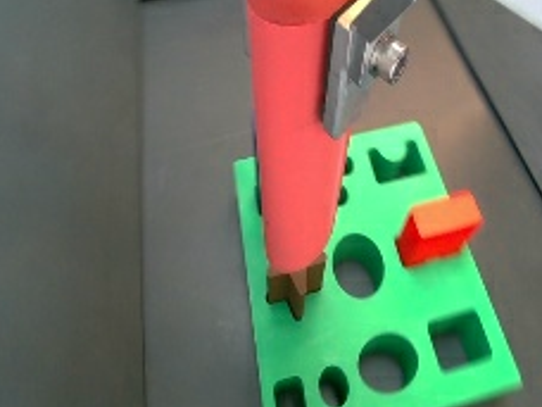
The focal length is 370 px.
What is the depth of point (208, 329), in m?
0.398
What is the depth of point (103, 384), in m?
0.338
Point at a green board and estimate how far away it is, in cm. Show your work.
Position in the image: (388, 353)
Opposite edges: (252, 311), (475, 262)
Span in pixels = sqrt((475 - 252)^2 + (311 - 262)^2) = 228 px
Actual span: about 22.8 cm
Depth = focal length * actual span / span in pixels = 370 * 22.8 / 228 = 37.0 cm
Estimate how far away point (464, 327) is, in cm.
37.8
